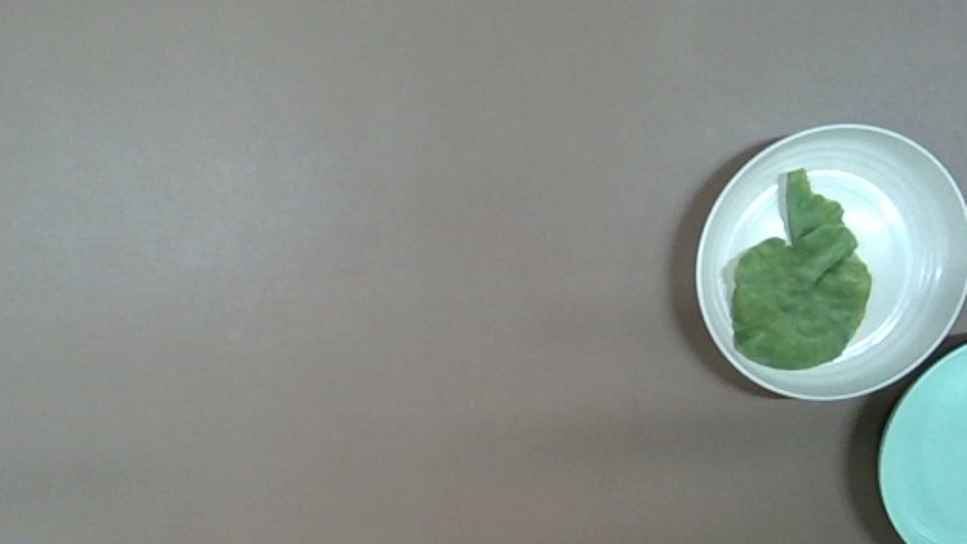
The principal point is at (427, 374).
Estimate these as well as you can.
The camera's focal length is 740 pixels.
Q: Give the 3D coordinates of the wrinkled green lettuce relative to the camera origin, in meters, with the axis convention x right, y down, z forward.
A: (0.274, -0.059, 0.541)
